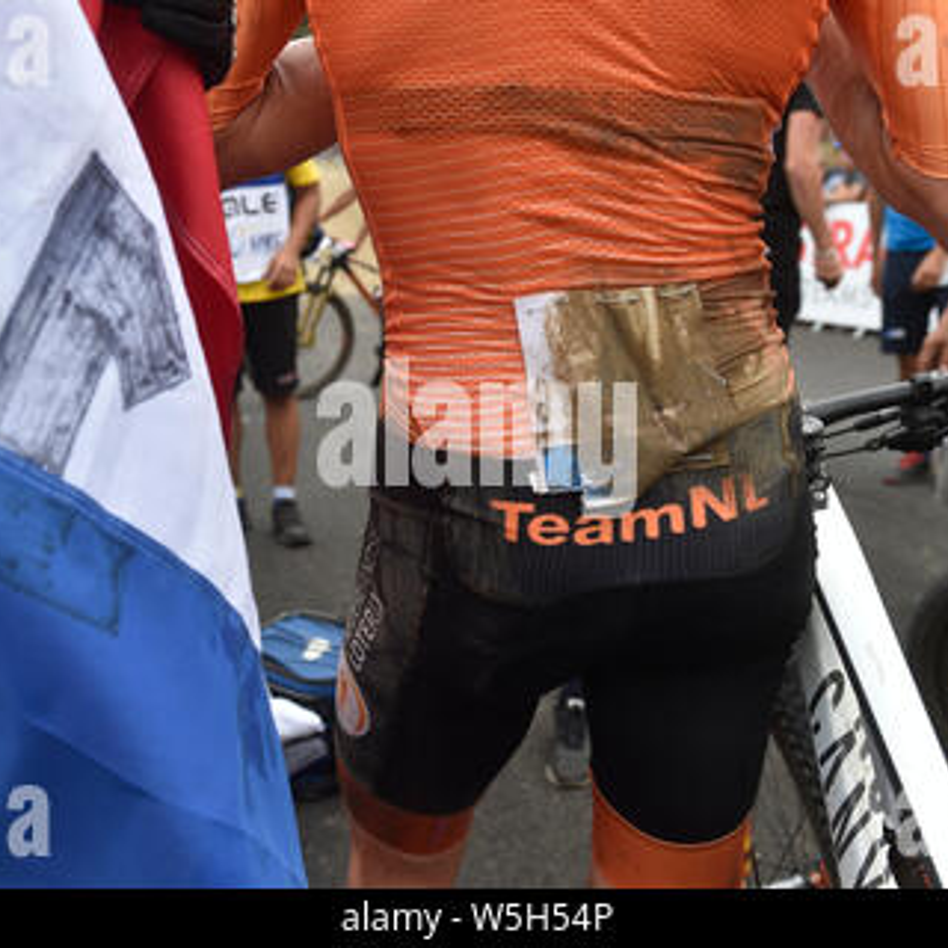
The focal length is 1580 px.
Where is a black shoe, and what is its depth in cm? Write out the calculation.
Location: (570, 748)
Opposite edges: (567, 789), (573, 697)
Span in pixels = √((573 − 567)² + (789 − 697)²) = 92 px
Real span ≈ 13.3 cm
Depth = focal length × real span / span in pixels = 1580 × 13.3 / 92 = 228.4 cm
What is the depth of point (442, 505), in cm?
120.6
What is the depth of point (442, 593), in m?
1.215
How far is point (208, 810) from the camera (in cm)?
97.4
